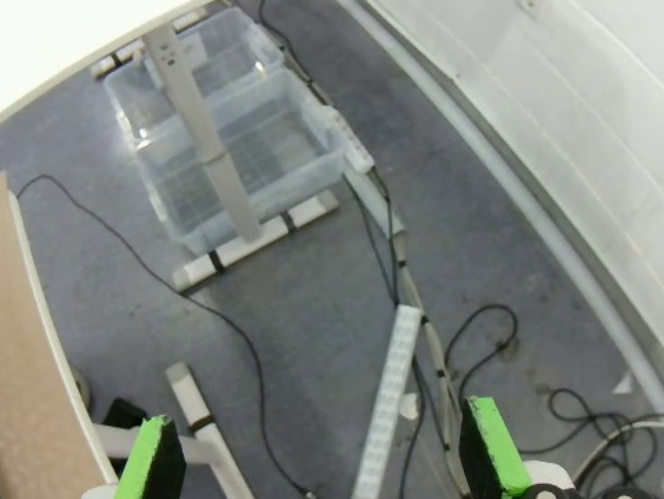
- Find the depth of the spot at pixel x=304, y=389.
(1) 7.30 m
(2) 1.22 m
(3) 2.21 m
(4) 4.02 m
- (2)
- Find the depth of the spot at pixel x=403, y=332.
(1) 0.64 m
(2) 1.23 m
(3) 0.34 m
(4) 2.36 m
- (2)
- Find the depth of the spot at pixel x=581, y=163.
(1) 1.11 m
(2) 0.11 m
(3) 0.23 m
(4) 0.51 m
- (1)
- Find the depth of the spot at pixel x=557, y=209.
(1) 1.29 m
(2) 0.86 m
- (1)
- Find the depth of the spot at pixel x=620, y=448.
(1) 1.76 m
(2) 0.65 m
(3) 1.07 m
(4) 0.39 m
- (3)
